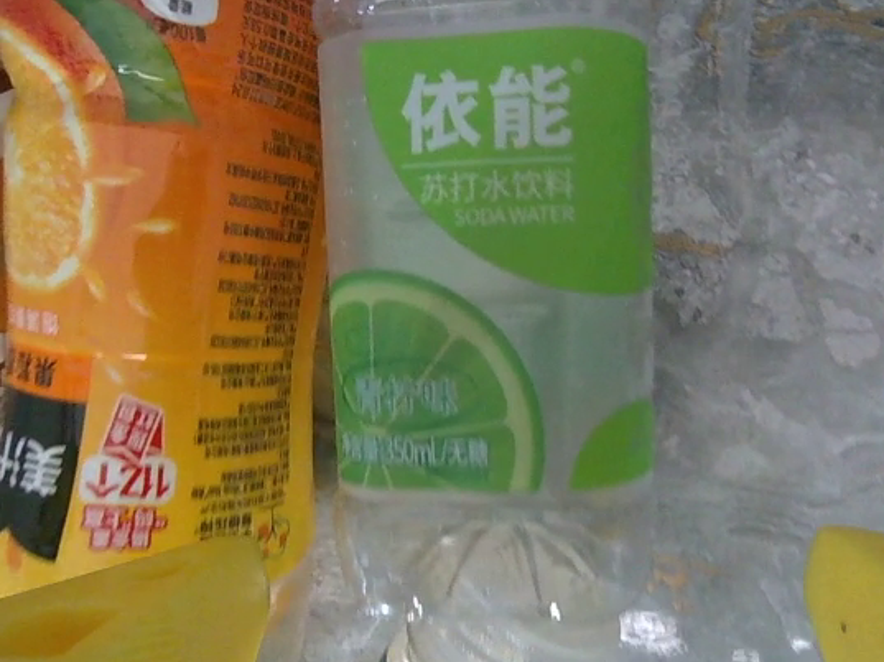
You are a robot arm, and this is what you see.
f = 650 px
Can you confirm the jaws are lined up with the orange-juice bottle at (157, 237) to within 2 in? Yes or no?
no
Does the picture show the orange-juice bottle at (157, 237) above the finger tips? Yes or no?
yes
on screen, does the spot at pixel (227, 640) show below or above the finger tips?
below
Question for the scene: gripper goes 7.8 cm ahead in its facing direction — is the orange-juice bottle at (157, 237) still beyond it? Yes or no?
no
